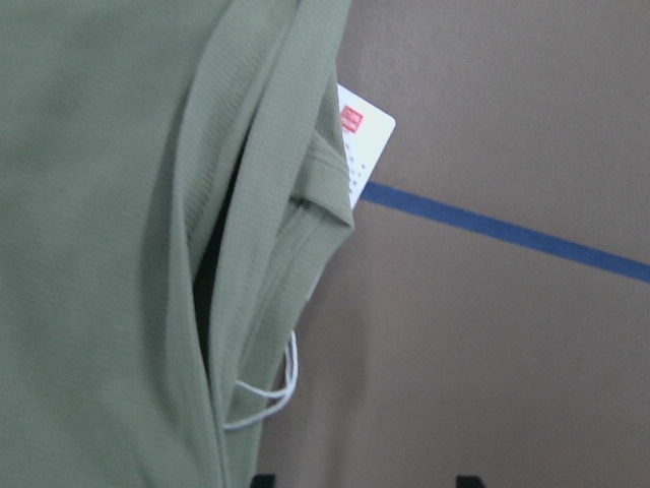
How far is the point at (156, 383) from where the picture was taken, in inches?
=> 7.6 in
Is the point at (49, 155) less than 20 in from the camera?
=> yep
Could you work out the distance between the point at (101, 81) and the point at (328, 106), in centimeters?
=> 10.5 cm
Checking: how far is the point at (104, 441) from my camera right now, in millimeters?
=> 189 mm
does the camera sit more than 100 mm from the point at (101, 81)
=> yep
